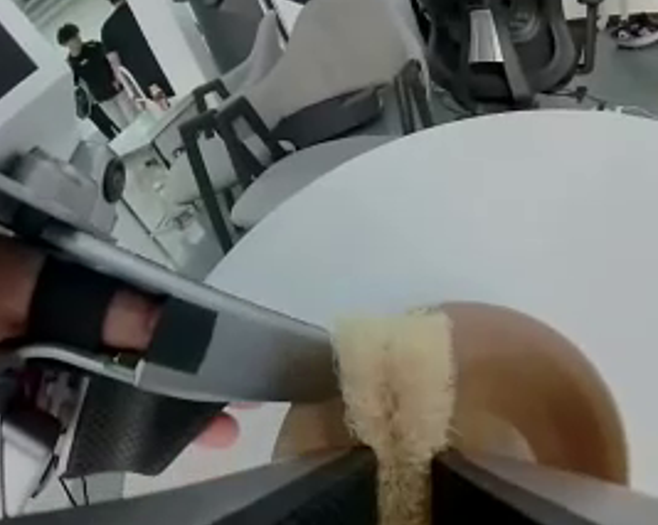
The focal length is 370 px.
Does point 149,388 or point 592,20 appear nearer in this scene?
point 149,388

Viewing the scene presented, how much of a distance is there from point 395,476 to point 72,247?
0.347ft

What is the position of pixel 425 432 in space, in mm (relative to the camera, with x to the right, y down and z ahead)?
(25, 47, 94)

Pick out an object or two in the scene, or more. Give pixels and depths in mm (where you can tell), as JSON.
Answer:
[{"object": "bowl", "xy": [570, 398]}, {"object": "sponge", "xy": [398, 388], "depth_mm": 99}]

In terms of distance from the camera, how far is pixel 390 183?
0.31 m

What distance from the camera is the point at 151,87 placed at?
6.503ft

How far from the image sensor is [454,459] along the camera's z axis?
90 mm

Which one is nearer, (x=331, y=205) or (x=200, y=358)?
(x=200, y=358)

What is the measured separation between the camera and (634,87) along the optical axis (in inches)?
58.34

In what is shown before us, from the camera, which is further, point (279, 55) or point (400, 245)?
point (279, 55)

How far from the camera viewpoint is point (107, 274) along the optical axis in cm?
9.5

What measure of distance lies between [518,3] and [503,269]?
1.05 meters

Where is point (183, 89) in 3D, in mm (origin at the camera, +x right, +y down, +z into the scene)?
(-959, -1090, 2269)

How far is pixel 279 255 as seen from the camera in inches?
11.82

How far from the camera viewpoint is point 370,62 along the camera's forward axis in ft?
2.85

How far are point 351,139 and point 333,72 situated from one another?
18.7cm

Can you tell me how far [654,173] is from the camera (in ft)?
0.64

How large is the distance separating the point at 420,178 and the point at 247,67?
3.694 feet
